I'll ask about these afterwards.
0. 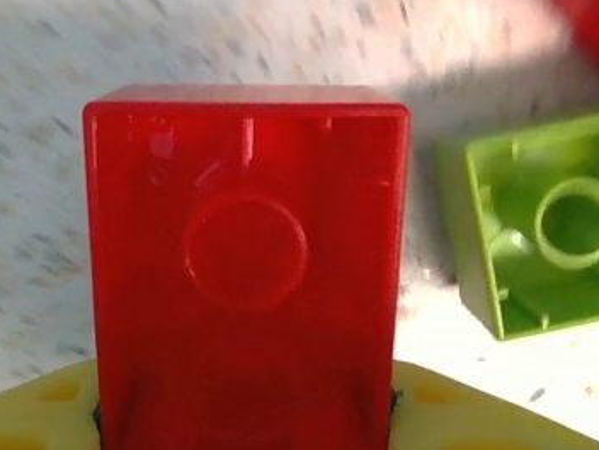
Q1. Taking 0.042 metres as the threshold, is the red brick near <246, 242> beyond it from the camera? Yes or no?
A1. yes

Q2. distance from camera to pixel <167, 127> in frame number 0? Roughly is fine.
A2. 0.06 metres

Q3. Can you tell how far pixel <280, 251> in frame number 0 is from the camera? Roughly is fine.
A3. 0.06 metres

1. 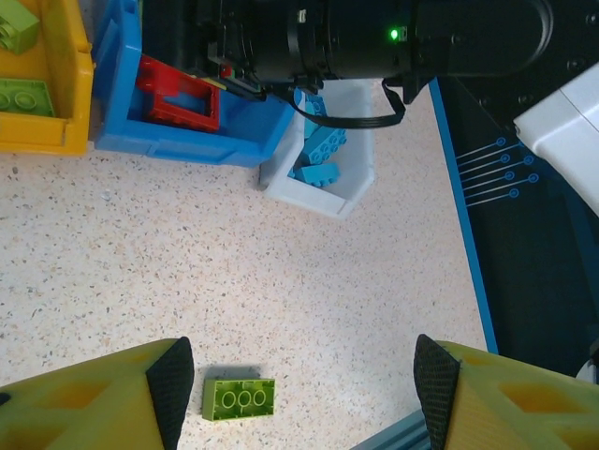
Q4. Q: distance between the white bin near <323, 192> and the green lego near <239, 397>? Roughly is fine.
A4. 0.23 metres

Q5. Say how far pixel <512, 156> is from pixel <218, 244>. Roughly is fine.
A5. 0.64 metres

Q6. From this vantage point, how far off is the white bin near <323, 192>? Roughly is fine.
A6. 0.42 metres

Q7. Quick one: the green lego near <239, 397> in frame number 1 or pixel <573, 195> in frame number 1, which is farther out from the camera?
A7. pixel <573, 195> in frame number 1

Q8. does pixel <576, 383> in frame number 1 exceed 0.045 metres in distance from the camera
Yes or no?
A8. yes

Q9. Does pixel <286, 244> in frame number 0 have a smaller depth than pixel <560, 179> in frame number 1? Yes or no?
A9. yes

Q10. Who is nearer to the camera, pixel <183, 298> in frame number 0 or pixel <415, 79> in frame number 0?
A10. pixel <183, 298> in frame number 0

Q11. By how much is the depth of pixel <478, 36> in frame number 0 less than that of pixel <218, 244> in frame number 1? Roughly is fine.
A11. 0.25 metres

